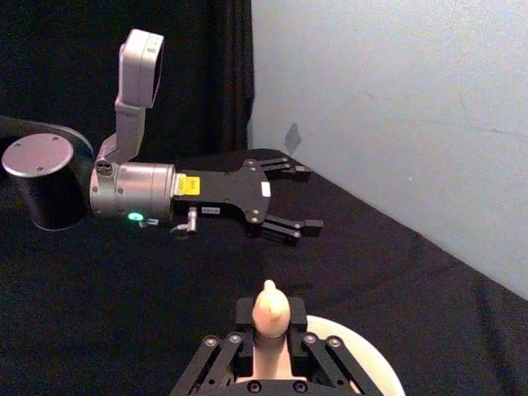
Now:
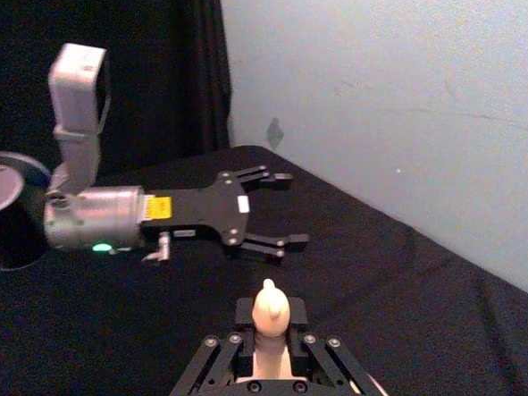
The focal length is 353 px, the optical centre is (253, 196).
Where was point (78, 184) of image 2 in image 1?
[124, 154]
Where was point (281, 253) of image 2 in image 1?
[298, 234]
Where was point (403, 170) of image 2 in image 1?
[414, 177]
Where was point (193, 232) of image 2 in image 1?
[218, 210]
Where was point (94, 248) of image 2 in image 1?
[129, 216]
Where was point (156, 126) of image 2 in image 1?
[180, 123]
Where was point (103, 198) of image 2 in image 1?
[142, 171]
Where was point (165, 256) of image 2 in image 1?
[192, 228]
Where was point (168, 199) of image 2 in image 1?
[198, 179]
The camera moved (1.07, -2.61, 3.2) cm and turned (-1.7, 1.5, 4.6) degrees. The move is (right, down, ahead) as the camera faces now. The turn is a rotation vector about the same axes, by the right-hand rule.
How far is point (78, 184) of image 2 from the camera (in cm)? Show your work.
Match in image 1: (124, 154)
Lens distortion: small
With the camera's turn undone = (124, 154) rotated by (1.7, -1.5, -4.6) degrees = (110, 154)
Parallax in x = 110 − 78 = 32 px
Pixels from centre = 110 − 253 = -143 px
Depth = (focal length × move right − pixels from centre × move ahead) ÷ parallax = (353 × 1.07 − (-143) × 3.2) ÷ 32 = (377.71 − (-457.6)) ÷ 32 = 835.31 ÷ 32 = 26.1 cm
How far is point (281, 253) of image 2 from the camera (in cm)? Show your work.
Match in image 1: (298, 234)
Lens distortion: small
With the camera's turn undone = (298, 234) rotated by (1.7, -1.5, -4.6) degrees = (291, 220)
Parallax in y = 220 − 253 = -33 px
Pixels from centre = 220 − 196 = 24 px
Depth = (focal length × move down − pixels from centre × move ahead) ÷ parallax = (353 × (-2.61) − 24 × 3.2) ÷ (-33) = (-921.33 − 76.8) ÷ (-33) = -998.13 ÷ (-33) = 30.2 cm
